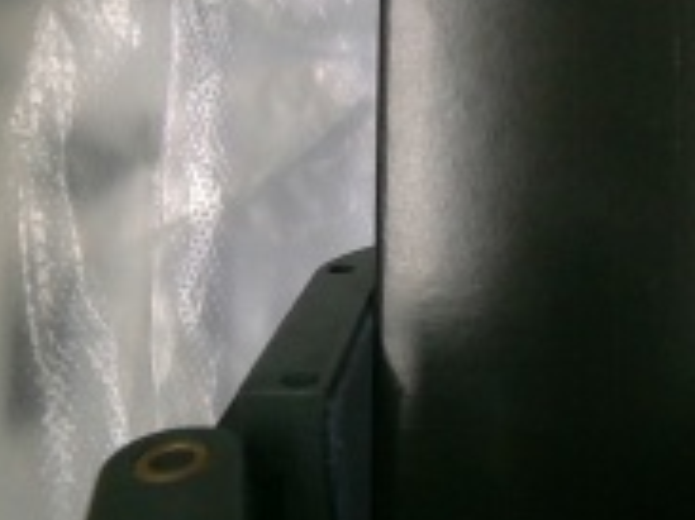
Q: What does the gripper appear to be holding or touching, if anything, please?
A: A large, smooth black object
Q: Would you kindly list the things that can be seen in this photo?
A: A dark gripper part with a brass-coloured ring, a large smooth black object, and shiny, crinkled clear plastic-like material.
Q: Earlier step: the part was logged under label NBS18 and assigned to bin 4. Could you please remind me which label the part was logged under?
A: NBS18
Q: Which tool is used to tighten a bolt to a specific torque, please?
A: A torque wrench
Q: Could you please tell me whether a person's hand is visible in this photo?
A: No, there isn't one.
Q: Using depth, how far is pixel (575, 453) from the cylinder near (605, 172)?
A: Roughly 0.028 meters.
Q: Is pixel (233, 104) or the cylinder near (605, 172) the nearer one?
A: the cylinder near (605, 172)
